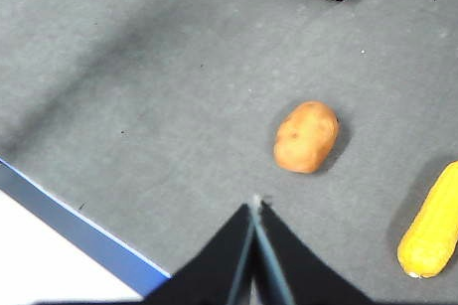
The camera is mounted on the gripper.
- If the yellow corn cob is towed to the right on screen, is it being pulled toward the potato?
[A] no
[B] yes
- A
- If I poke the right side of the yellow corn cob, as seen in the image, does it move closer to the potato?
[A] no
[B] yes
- B
